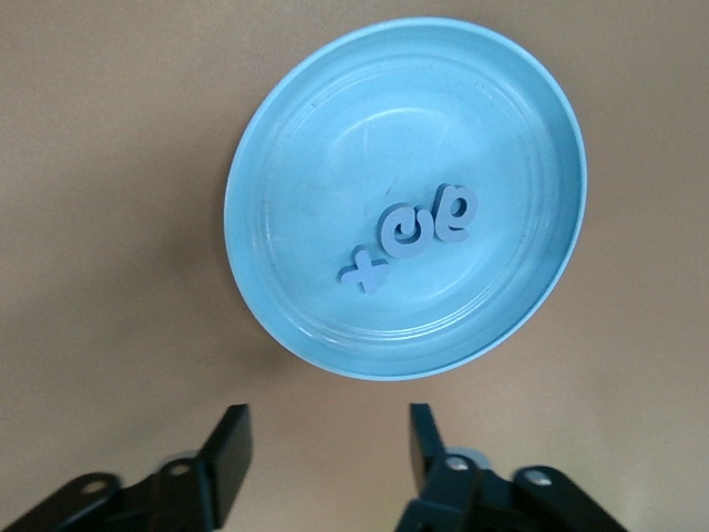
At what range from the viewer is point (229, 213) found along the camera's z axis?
0.208 metres

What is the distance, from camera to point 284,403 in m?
0.288

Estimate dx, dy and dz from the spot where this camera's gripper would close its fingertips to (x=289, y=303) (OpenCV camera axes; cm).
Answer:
(-2.7, -4.0, 8.0)

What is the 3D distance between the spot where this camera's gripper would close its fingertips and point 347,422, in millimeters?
149

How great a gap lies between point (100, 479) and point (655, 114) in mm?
317

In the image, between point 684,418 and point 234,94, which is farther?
point 684,418

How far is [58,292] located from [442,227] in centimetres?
21.6

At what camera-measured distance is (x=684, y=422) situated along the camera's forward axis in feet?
1.219

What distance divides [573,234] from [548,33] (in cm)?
10.9

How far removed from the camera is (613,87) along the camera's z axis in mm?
241

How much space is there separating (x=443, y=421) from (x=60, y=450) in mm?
259

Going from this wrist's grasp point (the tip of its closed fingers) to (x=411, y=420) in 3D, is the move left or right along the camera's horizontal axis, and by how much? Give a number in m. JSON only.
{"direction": "right", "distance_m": 0.029}

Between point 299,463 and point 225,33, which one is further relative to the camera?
point 299,463

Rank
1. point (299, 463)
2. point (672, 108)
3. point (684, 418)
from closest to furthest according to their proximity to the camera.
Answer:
point (672, 108) < point (299, 463) < point (684, 418)

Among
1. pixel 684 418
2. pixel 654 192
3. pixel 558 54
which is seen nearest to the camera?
pixel 558 54

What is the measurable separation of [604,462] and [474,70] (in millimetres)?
353

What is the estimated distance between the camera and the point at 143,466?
28.8cm

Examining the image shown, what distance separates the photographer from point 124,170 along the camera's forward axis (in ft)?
0.702

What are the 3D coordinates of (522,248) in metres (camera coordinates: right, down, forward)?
(0.101, -0.012, 0.261)

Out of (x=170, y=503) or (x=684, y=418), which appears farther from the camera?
(x=684, y=418)

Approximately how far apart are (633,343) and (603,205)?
0.122 metres

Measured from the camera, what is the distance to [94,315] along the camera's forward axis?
241 mm

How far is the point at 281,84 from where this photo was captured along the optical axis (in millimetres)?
188

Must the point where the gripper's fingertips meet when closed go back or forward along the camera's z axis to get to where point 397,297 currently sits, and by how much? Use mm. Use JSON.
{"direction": "forward", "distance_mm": 101}

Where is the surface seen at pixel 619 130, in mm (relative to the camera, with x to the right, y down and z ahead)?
(157, -82, 253)

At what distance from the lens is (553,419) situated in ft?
1.116

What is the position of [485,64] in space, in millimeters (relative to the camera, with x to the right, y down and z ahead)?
(64, -100, 210)
